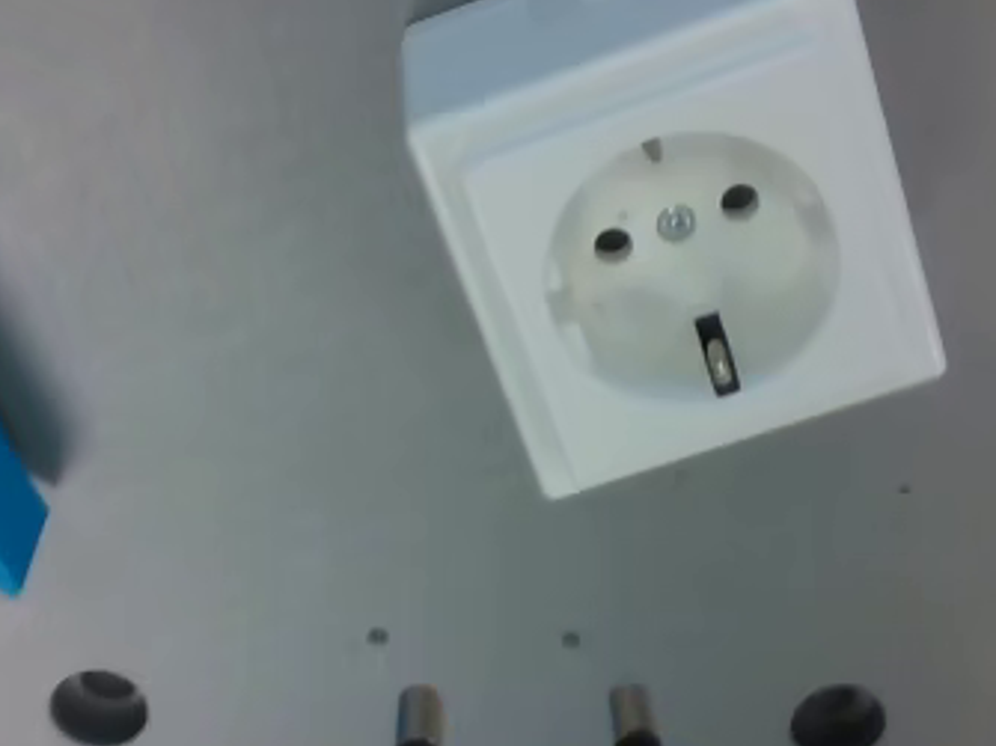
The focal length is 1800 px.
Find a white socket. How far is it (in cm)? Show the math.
Position in the image: (646, 132)
Edge pixels: (460, 265), (883, 124)
Size in the image = sqrt((883 - 460)^2 + (265 - 124)^2) = 446 px
True size ≈ 5.9 cm
Distance from the camera = focal length * true size / size in the image = 1800 * 5.9 / 446 = 23.8 cm
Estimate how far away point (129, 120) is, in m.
0.284
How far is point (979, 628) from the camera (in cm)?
33.5
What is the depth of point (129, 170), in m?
0.288
